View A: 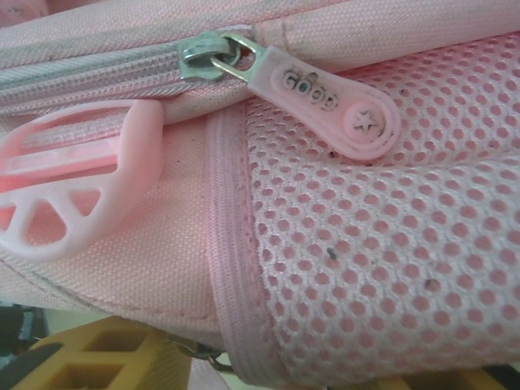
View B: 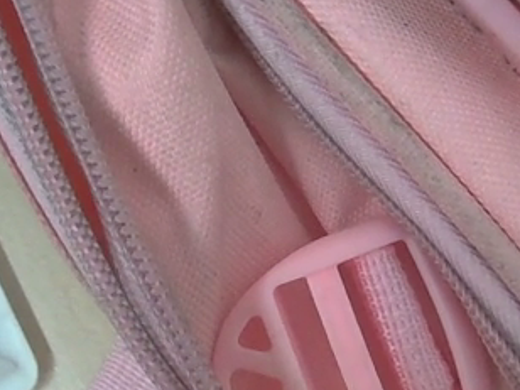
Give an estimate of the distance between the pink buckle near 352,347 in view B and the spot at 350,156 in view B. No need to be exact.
3 centimeters.
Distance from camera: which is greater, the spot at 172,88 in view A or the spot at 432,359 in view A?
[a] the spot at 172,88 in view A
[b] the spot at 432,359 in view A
a
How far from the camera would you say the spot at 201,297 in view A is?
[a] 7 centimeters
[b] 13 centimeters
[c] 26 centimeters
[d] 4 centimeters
a
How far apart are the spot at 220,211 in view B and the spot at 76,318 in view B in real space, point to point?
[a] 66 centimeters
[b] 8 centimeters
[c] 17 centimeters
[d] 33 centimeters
b
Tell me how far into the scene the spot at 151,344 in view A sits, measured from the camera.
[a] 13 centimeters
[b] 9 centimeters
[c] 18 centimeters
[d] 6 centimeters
d
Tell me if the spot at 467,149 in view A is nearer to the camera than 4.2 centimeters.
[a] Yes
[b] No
b
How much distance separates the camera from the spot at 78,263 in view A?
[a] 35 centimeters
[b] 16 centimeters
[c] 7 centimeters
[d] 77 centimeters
c
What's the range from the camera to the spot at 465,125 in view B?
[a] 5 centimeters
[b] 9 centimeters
b
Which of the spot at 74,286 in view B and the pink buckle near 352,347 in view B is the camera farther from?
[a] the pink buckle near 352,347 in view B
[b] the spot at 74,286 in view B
b
